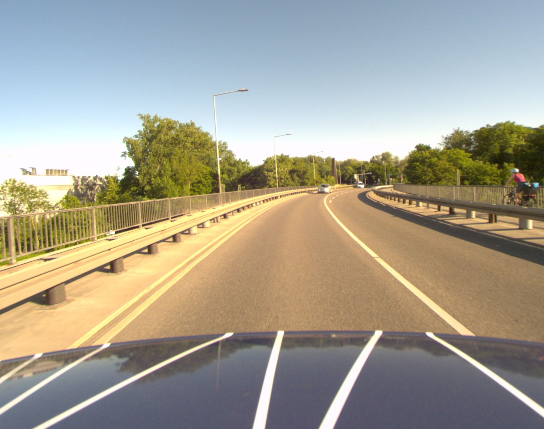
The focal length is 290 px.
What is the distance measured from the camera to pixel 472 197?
49.7ft

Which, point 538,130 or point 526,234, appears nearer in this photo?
point 526,234

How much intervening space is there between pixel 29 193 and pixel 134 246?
219 feet

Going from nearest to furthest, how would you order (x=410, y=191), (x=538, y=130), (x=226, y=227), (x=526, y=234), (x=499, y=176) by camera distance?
(x=526, y=234) < (x=226, y=227) < (x=410, y=191) < (x=499, y=176) < (x=538, y=130)

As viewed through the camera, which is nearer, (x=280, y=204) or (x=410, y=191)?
(x=280, y=204)

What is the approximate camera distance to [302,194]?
40396 mm

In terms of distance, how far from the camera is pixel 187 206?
15582mm

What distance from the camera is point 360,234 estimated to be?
941cm

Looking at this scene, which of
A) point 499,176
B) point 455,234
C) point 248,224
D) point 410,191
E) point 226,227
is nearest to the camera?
point 455,234

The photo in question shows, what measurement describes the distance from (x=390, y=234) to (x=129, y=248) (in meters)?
7.58

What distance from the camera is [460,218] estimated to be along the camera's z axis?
11450mm

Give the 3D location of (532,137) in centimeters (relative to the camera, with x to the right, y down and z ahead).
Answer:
(7121, -2114, 7545)

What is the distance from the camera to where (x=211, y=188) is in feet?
241

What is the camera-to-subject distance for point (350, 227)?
1090 centimetres

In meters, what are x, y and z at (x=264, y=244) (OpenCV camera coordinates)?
(-0.21, 0.83, 8.30)

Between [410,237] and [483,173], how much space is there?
75.6 metres

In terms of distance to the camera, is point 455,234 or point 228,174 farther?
point 228,174

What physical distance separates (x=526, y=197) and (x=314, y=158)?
5626 centimetres

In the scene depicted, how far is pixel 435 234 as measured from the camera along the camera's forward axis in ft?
30.1

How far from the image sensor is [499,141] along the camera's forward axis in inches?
2903

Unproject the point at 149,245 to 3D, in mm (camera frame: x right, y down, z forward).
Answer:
(-2378, 577, 5788)

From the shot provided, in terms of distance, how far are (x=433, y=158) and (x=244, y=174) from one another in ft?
160

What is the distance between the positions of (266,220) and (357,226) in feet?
13.9
